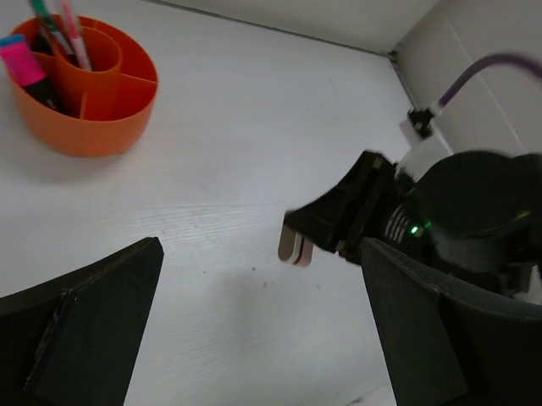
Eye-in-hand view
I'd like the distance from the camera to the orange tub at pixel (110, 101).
about 14.9 inches
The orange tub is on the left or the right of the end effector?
left
